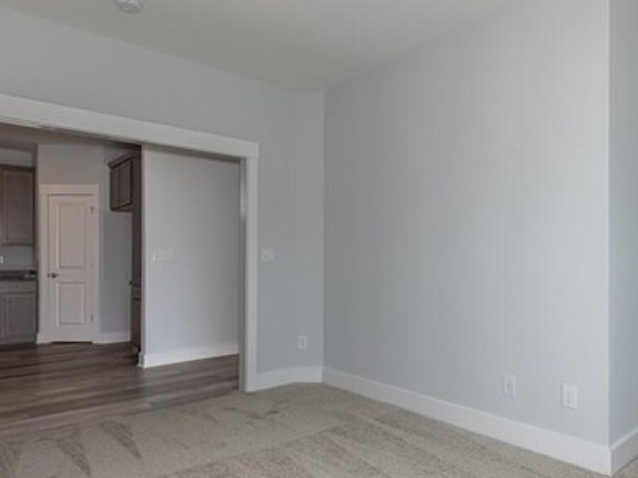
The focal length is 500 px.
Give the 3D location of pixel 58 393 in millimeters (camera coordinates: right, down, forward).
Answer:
(-2158, 1315, 4474)

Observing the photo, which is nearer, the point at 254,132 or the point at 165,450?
the point at 165,450

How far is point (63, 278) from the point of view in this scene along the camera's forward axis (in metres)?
7.30

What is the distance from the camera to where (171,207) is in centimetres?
583

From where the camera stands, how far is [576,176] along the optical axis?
255 centimetres

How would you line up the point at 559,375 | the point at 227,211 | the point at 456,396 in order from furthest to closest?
the point at 227,211 → the point at 456,396 → the point at 559,375

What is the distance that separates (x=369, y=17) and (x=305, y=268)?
2.20 m

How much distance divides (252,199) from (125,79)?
1.24m

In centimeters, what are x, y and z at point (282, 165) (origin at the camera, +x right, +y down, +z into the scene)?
(-30, -65, 454)

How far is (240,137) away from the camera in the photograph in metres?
4.31

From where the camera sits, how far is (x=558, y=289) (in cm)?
262

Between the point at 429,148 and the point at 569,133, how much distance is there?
1074mm

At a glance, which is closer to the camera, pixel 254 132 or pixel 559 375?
pixel 559 375

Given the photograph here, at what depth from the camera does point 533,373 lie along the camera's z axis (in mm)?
2737

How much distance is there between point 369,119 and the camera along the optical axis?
13.4 ft

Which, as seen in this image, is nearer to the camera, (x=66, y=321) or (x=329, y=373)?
(x=329, y=373)

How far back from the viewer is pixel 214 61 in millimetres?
4034

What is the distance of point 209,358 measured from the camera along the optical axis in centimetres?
581

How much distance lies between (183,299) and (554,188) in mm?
4364

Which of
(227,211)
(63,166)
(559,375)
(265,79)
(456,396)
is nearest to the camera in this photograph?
(559,375)

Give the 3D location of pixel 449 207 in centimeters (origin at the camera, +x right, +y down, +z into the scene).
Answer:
(90, -21, 333)

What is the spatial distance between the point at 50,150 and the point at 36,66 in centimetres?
426

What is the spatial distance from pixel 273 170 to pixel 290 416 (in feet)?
6.88
